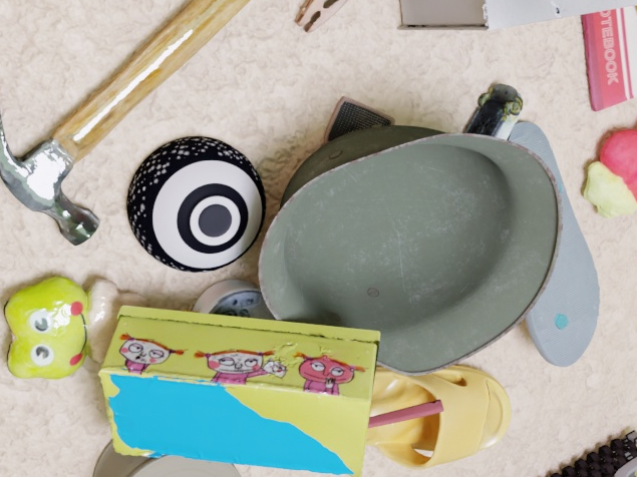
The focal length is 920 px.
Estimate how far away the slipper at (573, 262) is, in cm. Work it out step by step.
Edges: (536, 125), (556, 366)
Real size across the view ≈ 26.0 cm
Size in the image = sqrt((556 - 536)^2 + (366 - 125)^2) = 242 px
Depth = focal length * real size / size in the image = 920 * 26.0 / 242 = 98.8 cm
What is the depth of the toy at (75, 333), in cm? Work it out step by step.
Edges: (5, 302), (145, 301)
Real size across the view ≈ 11.9 cm
Size in the image = sqrt((145 - 5)^2 + (302 - 301)^2) = 140 px
Depth = focal length * real size / size in the image = 920 * 11.9 / 140 = 78.2 cm
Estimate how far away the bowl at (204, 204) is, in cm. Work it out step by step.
Edges: (126, 204), (265, 204)
Real size across the view ≈ 12.0 cm
Size in the image = 265 - 126 = 139 px
Depth = focal length * real size / size in the image = 920 * 12.0 / 139 = 79.4 cm
